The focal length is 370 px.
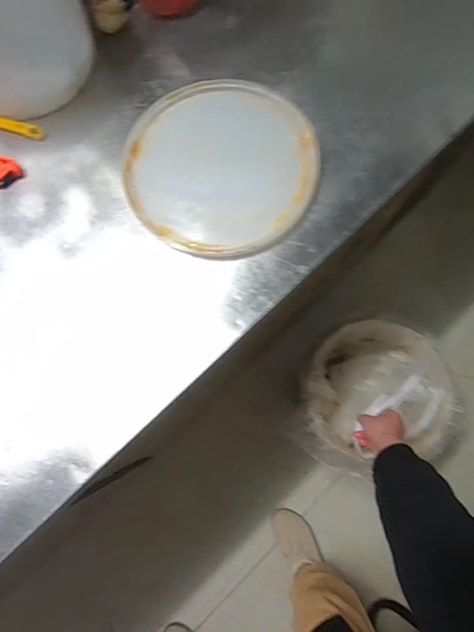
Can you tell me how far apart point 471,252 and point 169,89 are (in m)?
1.199

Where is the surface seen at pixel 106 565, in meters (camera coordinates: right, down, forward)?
(-0.373, 0.715, 1.068)

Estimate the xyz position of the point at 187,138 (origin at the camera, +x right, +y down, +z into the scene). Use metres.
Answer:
(-0.057, -0.206, 0.431)

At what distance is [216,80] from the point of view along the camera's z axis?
451 millimetres

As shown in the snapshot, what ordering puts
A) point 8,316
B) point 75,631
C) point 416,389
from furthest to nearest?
point 75,631 > point 416,389 > point 8,316

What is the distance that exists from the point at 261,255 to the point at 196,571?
1.090 metres

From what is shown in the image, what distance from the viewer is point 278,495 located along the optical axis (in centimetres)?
113.5

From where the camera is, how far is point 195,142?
0.430m

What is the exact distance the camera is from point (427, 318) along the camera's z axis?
142.2 cm

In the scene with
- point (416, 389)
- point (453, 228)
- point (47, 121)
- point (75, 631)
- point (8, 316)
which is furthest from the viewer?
point (453, 228)

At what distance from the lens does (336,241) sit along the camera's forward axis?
407 millimetres

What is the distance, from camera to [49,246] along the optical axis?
0.419 metres

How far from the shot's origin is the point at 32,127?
445 millimetres

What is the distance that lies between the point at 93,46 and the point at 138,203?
22.2 centimetres

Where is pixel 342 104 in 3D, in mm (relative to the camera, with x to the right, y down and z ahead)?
(123, -248, 437)

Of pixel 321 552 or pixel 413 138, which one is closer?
pixel 413 138

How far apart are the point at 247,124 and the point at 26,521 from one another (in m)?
0.476

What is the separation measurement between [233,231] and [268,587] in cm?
109.5

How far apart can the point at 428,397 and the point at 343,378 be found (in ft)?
0.579

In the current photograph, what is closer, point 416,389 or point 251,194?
point 251,194

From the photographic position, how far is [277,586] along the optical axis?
1.059 meters

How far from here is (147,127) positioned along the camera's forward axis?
0.436 m

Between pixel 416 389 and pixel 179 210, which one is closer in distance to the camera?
pixel 179 210
